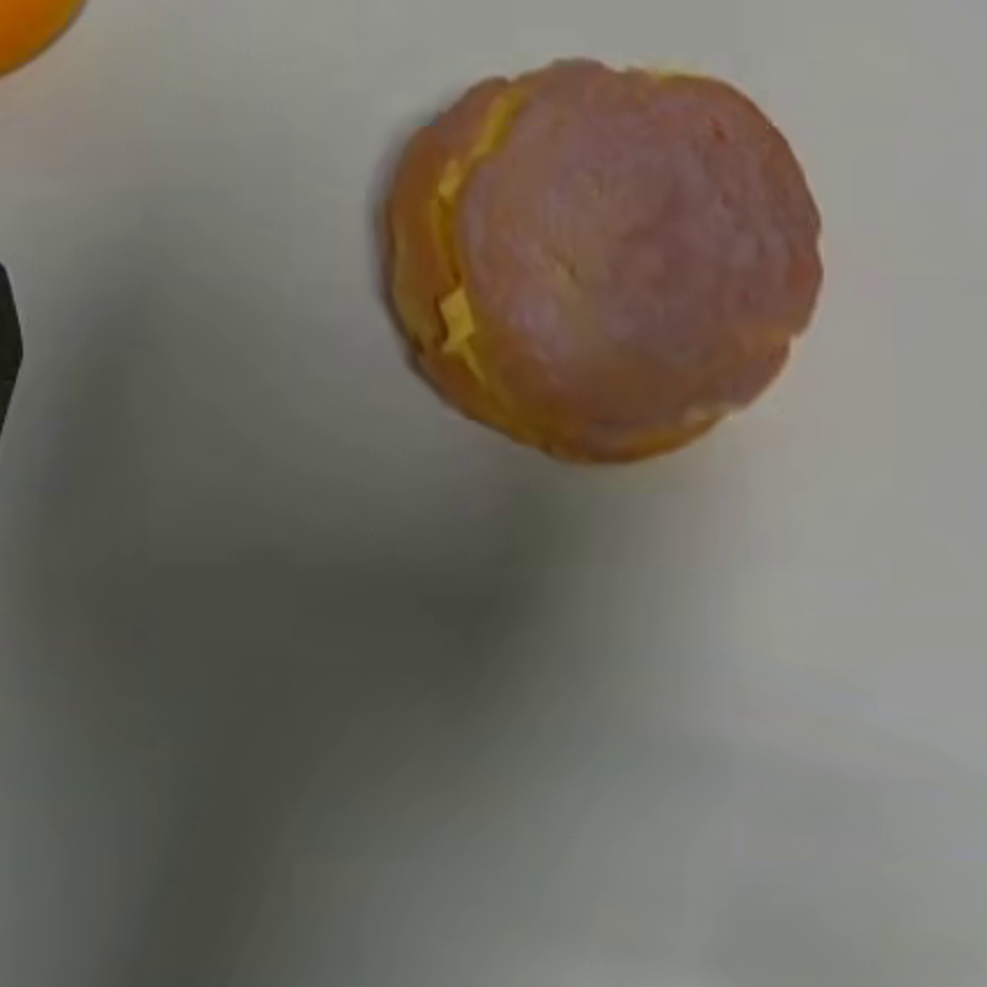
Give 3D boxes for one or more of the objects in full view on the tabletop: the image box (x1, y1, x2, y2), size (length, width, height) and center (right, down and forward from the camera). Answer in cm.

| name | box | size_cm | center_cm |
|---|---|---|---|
| round ham cheese stack | [386, 60, 822, 464] | [7.2, 5.9, 5.7] | [1.7, -3.5, 26.6] |

